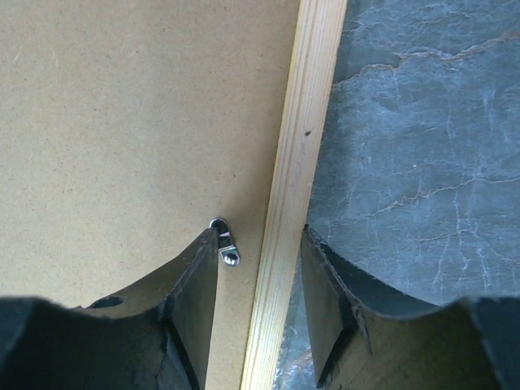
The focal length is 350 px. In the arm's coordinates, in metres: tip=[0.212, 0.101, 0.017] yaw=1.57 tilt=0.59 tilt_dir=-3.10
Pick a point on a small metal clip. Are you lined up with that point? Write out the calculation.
Small metal clip: pixel (228, 252)
Where the gripper would land: (260, 234)
Offset right in the image ≈ -0.015 m
Offset up in the image ≈ -0.011 m
Image right, in the arm's axes = (cos(yaw), sin(yaw)) = (cos(1.57), sin(1.57)) = (0.001, 1.000)
Image up, in the arm's axes = (-sin(yaw), cos(yaw)) = (-1.000, 0.001)
Move = offset right * image right + offset up * image up = -0.015 * (0.001, 1.000) + (-0.011) * (-1.000, 0.001) = (0.011, -0.015) m
Goal = tip + move = (0.212, 0.101) + (0.011, -0.015) = (0.223, 0.086) m
Distance to move = sqrt(0.011^2 + (-0.015)^2) = 0.019 m
Lined up (within 0.02 m)? 0.019 < 0.02, so yes
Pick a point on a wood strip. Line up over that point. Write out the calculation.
Wood strip: pixel (262, 345)
Where the gripper would land: (260, 234)
Offset right in the image ≈ 0.000 m
Offset up in the image ≈ -0.059 m
Image right, in the arm's axes = (cos(yaw), sin(yaw)) = (cos(1.57), sin(1.57)) = (0.001, 1.000)
Image up, in the arm's axes = (-sin(yaw), cos(yaw)) = (-1.000, 0.001)
Move = offset right * image right + offset up * image up = 0.000 * (0.001, 1.000) + (-0.059) * (-1.000, 0.001) = (0.059, 0.000) m
Goal = tip + move = (0.212, 0.101) + (0.059, 0.000) = (0.271, 0.101) m
Distance to move = sqrt(0.059^2 + 0.000^2) = 0.059 m
Already lined up (within 0.02 m)? 0.059 >= 0.02, so no
